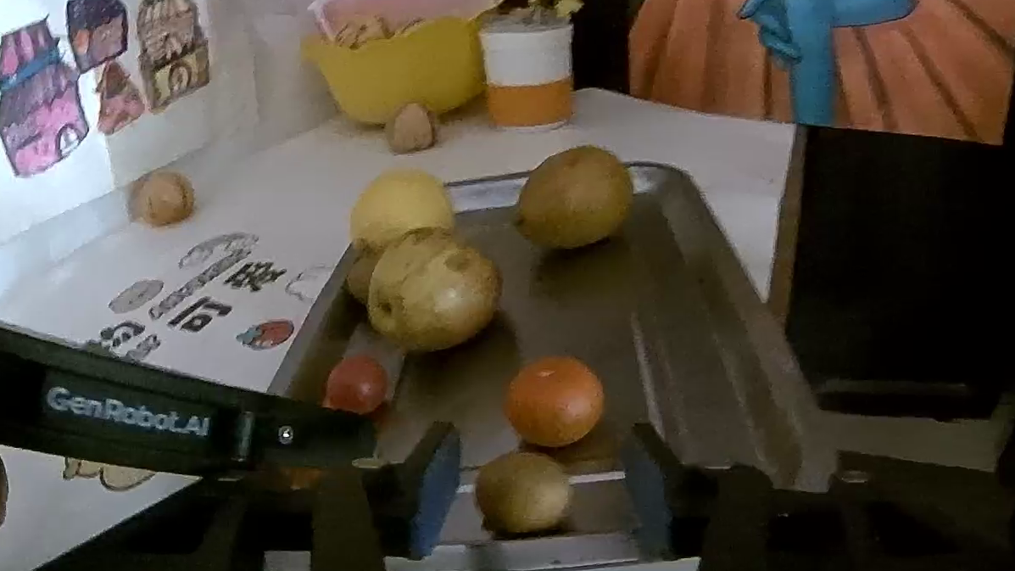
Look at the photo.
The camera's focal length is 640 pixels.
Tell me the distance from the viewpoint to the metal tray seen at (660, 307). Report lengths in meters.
Approx. 0.284 m.
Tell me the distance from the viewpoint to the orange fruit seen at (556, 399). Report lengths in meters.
Approx. 0.203 m.
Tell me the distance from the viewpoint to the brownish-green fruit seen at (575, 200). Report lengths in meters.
Approx. 0.316 m.
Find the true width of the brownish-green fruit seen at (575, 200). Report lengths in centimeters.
Approx. 5.9 cm.
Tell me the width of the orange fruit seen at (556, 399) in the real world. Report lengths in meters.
Approx. 0.032 m.
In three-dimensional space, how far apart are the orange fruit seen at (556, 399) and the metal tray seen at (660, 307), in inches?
Approx. 3.9 in.
